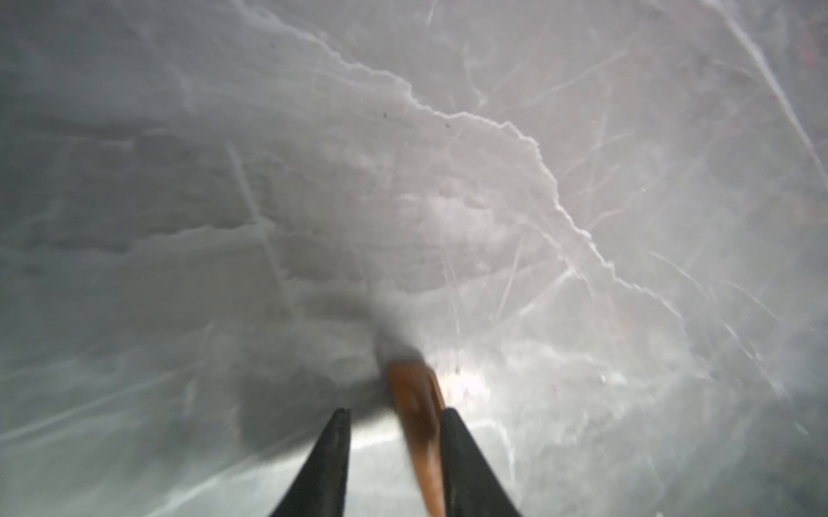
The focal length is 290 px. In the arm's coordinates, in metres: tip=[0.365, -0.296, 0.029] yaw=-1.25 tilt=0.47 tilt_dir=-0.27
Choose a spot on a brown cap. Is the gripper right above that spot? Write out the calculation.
Brown cap: at (414, 403)
Spot straight below the gripper: (386, 410)
Error right in the picture ≈ 0.008 m
Error up in the picture ≈ 0.005 m
Picture right, in the arm's axes = (cos(yaw), sin(yaw)) = (cos(-1.25), sin(-1.25)) = (0.315, -0.949)
Picture up, in the arm's axes = (-sin(yaw), cos(yaw)) = (0.949, 0.315)
Move = error right × picture right + error up × picture up = 0.008 × (0.315, -0.949) + 0.005 × (0.949, 0.315) = (0.007, -0.006) m
New position = tip + move = (0.365, -0.296) + (0.007, -0.006) = (0.372, -0.302) m
Distance to move = √(0.007² + (-0.006)²) = 0.009 m
Lined up (within 0.02 m)? 0.009 < 0.02, so yes
